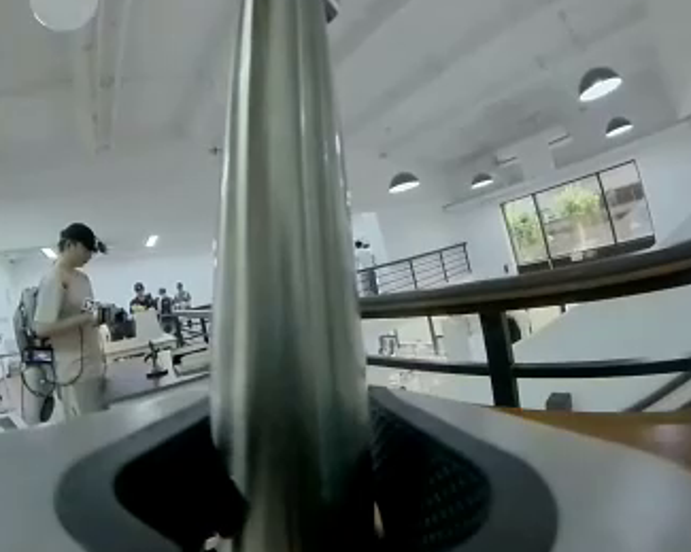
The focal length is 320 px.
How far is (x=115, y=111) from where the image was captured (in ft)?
8.519

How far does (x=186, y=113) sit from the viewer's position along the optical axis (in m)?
3.385

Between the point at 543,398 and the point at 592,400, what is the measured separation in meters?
0.321

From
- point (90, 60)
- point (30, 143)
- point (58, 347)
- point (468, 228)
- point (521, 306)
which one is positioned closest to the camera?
point (521, 306)

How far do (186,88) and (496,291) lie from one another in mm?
3717

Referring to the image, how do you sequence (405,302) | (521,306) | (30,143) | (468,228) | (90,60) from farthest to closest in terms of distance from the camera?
(468,228) > (30,143) > (90,60) > (405,302) > (521,306)

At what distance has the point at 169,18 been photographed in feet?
6.379

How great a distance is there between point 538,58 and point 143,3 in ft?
15.301

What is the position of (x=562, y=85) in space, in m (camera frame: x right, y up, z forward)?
(3.498, 2.868, 4.062)

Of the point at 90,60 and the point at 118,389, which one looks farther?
the point at 90,60

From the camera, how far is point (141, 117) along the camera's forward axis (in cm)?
311.3

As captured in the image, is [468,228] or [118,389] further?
[468,228]

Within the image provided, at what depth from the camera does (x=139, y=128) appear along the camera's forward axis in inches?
129.45

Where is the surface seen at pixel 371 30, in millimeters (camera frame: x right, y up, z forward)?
(320, 2601, 2853)

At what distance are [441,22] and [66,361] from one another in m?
4.329

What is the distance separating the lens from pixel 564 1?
2.435 meters

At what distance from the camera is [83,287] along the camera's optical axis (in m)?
1.402

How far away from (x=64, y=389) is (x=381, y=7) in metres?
3.957

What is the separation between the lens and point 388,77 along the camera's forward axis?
3692mm

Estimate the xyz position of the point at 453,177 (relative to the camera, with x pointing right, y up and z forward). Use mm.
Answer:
(2367, 2086, 6586)

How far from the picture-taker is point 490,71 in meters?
3.722

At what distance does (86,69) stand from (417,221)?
5777 mm

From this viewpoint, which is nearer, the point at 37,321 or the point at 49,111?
the point at 37,321
